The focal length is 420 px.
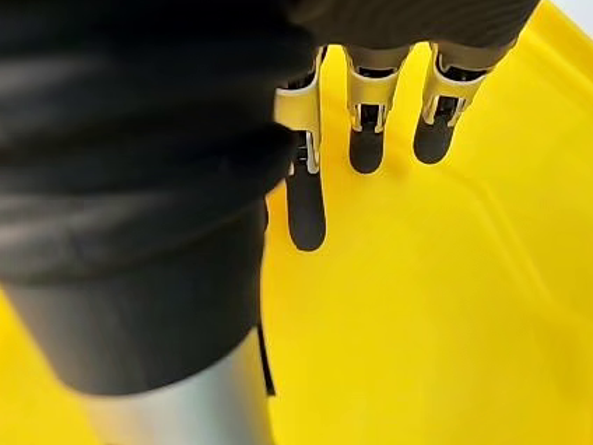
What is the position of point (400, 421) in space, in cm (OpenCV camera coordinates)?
(4.6, 8.8, 18.8)

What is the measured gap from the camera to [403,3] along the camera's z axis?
0.209 feet

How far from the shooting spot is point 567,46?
0.711 feet

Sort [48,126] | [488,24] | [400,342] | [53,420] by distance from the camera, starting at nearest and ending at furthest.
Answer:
1. [48,126]
2. [488,24]
3. [53,420]
4. [400,342]

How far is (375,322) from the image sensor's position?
0.19m

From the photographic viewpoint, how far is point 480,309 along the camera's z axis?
20.6cm

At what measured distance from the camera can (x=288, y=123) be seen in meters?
0.13

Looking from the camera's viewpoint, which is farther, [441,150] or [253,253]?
[441,150]

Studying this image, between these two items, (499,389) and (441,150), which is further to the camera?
(499,389)

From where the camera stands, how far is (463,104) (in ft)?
0.43

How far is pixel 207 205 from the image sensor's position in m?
0.05

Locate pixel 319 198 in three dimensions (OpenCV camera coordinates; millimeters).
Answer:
(9, -9, 163)

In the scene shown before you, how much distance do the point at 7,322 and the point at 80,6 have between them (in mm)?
143

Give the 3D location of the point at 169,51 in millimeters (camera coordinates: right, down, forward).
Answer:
(-13, -18, 44)

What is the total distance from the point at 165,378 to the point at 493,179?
0.657 feet

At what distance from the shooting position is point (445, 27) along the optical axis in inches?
2.77

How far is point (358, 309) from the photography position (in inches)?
7.32

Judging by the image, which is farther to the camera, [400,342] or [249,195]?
[400,342]

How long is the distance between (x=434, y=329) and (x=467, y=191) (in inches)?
2.81

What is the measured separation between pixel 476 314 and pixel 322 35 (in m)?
0.18

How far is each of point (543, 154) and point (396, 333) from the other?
133 millimetres

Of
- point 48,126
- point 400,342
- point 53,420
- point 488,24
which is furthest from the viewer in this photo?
point 400,342
